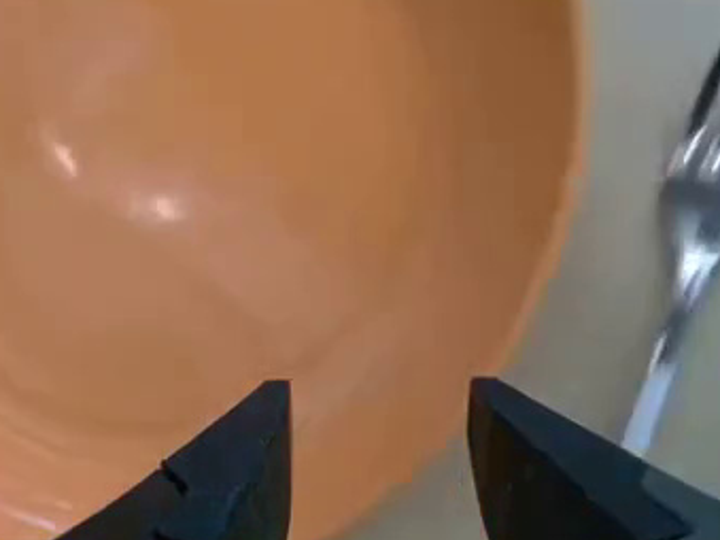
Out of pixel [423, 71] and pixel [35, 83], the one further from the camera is pixel [35, 83].
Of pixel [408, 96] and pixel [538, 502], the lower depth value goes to pixel [538, 502].
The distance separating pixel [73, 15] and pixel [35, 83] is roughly 2.6 cm.
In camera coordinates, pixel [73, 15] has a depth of 22.9 cm.
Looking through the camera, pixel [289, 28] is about 21.0 cm away.
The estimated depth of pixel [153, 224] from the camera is 20.9 cm.
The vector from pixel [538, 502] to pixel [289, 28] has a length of 16.9 cm.
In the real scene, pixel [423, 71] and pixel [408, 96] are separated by 0.8 cm, point to point.
